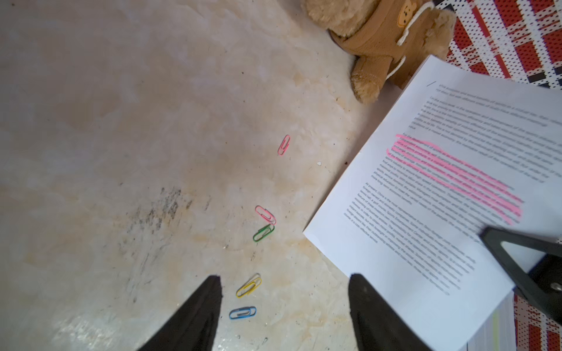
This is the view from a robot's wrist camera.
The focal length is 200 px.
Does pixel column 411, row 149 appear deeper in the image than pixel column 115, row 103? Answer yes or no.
Yes.
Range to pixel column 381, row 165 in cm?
Approx. 27.0 cm.
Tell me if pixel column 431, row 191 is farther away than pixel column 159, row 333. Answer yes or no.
Yes.
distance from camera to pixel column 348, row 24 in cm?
Approx. 24.2 cm.
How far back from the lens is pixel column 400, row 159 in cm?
Approx. 26.4 cm.
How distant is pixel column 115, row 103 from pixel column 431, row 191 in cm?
Approx. 34.4 cm.
